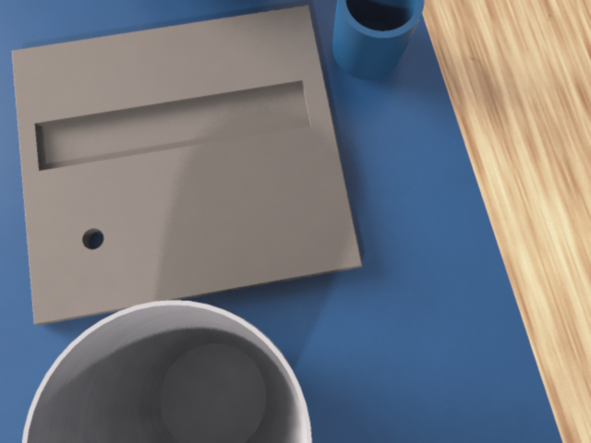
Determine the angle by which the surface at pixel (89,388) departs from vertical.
7°.
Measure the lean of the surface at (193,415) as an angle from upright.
90°.
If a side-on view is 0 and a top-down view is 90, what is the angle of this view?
79°.
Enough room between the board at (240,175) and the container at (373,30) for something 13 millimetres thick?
No.
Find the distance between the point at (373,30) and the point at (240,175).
91 millimetres.
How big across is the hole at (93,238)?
10 millimetres.
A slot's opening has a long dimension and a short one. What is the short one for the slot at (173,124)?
25 millimetres.
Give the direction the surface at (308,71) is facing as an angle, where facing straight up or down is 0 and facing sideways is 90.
0°.
